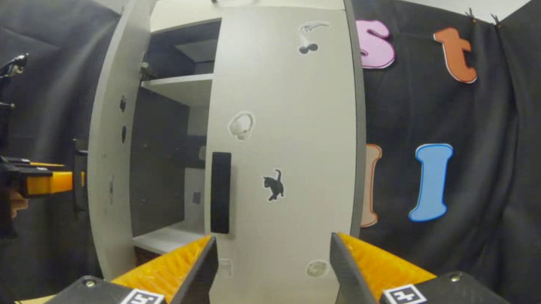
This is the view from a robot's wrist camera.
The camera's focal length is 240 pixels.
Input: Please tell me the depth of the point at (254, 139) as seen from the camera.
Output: 43.4 cm
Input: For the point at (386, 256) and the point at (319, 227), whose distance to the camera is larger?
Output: the point at (319, 227)
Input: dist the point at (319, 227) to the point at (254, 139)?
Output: 22.3 cm
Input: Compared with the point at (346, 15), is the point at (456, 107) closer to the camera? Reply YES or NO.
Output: NO
